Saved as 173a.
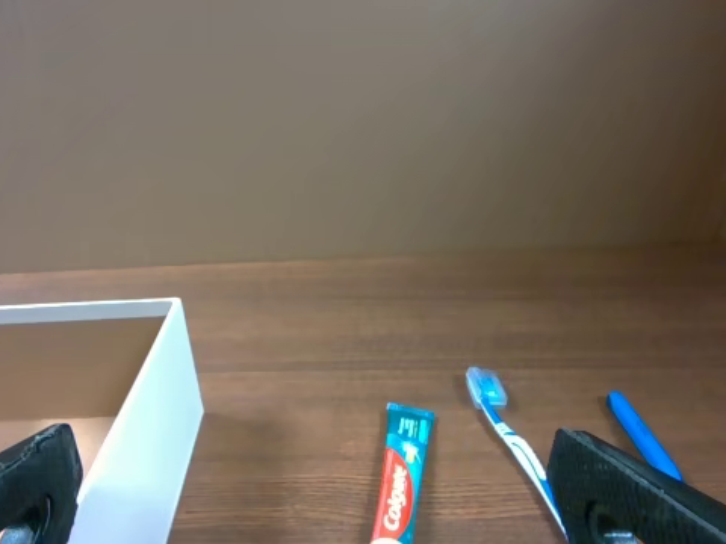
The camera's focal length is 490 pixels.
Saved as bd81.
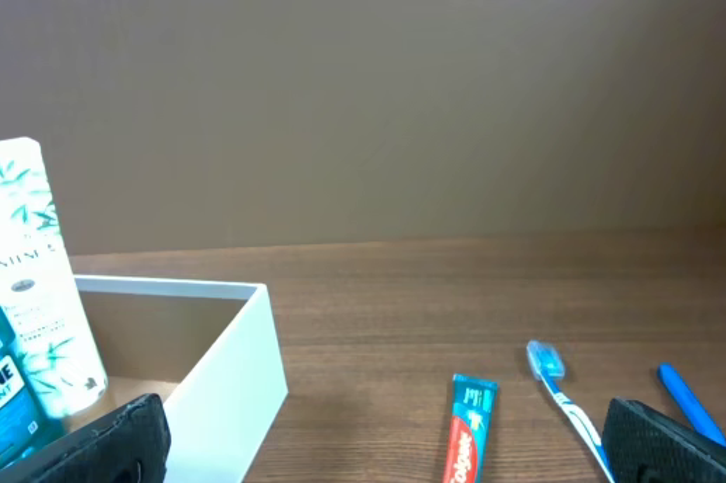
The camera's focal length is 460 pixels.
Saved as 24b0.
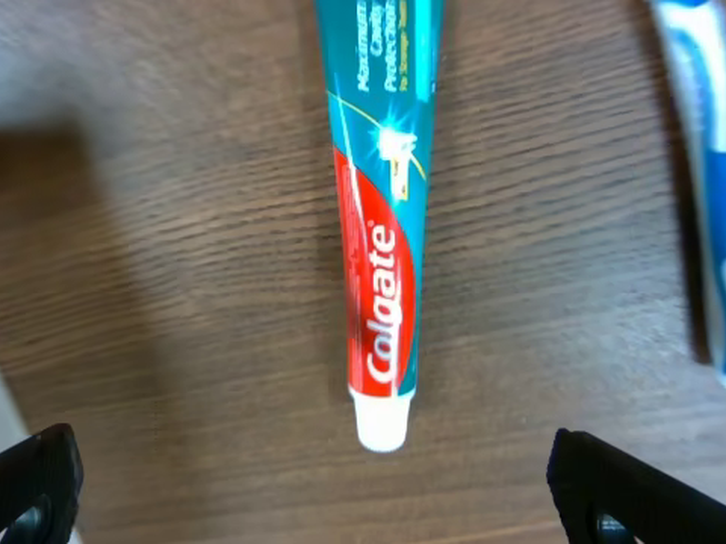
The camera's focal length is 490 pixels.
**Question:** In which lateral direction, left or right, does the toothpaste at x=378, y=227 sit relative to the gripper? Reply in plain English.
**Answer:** In the photo, the toothpaste at x=378, y=227 is found to the right of the gripper.

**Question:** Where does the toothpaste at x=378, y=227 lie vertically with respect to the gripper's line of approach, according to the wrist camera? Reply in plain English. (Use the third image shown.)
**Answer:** Relative to where the jaws point in the wrist view, the toothpaste at x=378, y=227 is 2.8 cm up.

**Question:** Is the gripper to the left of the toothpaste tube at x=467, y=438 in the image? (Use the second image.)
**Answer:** Yes

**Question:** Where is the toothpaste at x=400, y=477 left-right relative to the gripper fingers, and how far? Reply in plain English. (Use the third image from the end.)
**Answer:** Relative to the jaws, the side-to-side position of the toothpaste at x=400, y=477 is 4.3 cm right.

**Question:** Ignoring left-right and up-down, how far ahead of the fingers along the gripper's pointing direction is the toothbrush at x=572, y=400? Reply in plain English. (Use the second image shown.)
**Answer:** The forward offset of the toothbrush at x=572, y=400 from the gripper's fingertips along the gripper's pointing direction is 19.7 cm.

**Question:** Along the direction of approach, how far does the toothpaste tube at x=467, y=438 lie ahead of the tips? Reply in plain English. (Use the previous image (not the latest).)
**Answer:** Only counting the approach direction, the toothpaste tube at x=467, y=438 is forward of the fingertip plane by 14.8 cm.

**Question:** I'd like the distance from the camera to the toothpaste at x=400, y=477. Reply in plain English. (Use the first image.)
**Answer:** From the lens, the toothpaste at x=400, y=477 is about 29.4 cm away.

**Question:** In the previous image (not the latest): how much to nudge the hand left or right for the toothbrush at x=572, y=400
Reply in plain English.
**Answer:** Compared with the fingertips, the toothbrush at x=572, y=400 sits off to the side by 13.2 cm right.

